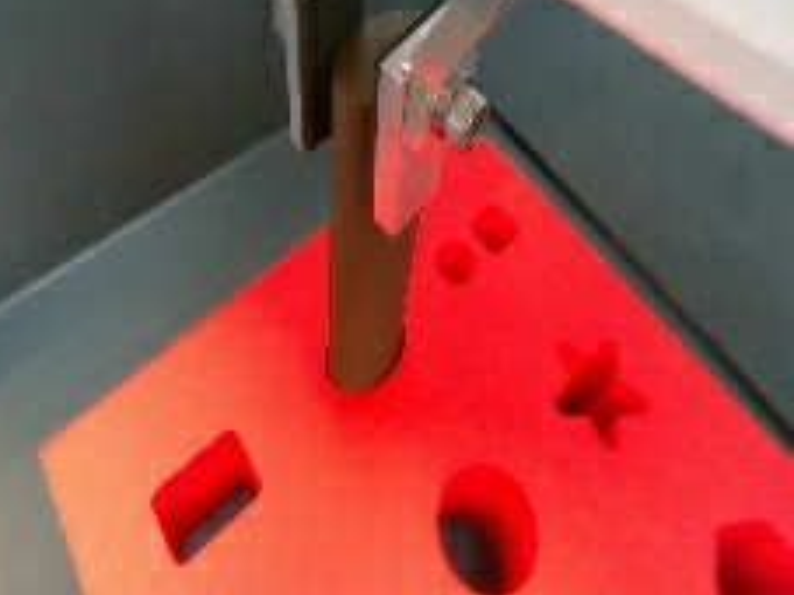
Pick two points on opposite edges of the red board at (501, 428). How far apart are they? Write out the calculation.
True size ≈ 26.7 cm
Edges: (68, 428), (757, 428)
Size in the image = 757 - 68 = 689 px
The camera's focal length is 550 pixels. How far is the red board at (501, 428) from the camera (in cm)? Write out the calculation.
Distance from the camera = focal length × true size / size in the image = 550 × 26.7 / 689 = 21.3 cm
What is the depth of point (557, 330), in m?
0.230
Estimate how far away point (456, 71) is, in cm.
11.3
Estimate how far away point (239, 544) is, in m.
0.189
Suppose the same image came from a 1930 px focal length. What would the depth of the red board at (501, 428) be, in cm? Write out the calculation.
Distance from the camera = focal length × true size / size in the image = 1930 × 26.7 / 689 = 74.8 cm
